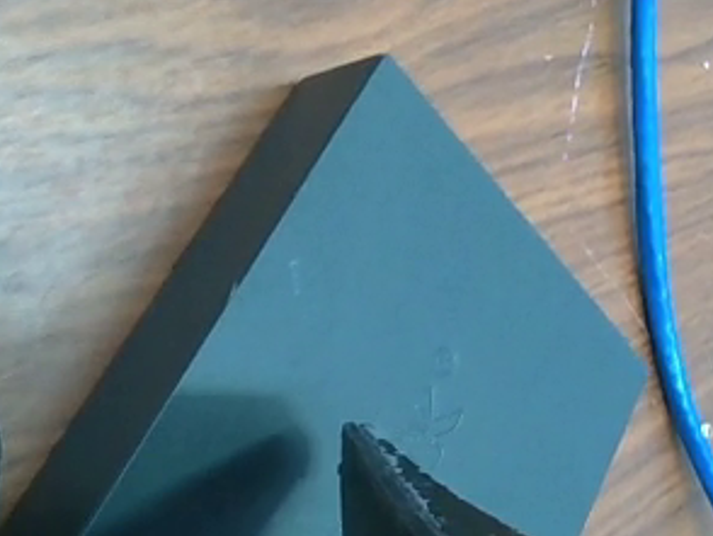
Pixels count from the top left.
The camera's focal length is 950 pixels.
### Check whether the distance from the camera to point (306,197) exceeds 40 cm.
no

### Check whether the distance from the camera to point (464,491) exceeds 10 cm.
yes

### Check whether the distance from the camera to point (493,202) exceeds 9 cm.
yes

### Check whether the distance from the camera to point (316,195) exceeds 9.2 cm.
yes

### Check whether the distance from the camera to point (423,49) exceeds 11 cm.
yes

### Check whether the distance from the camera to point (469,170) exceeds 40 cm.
no

